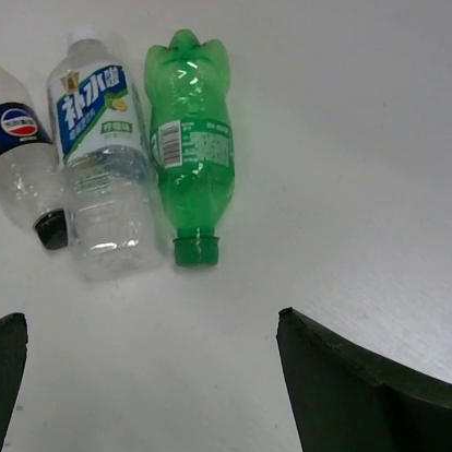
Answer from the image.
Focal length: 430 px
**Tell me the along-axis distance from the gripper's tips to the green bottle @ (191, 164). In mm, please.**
The green bottle @ (191, 164): 143mm.

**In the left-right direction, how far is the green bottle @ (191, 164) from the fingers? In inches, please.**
Should be 0.8in to the right.

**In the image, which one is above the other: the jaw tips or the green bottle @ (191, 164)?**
The green bottle @ (191, 164) appears above the jaw tips in the image.

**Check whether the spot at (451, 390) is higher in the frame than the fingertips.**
No.

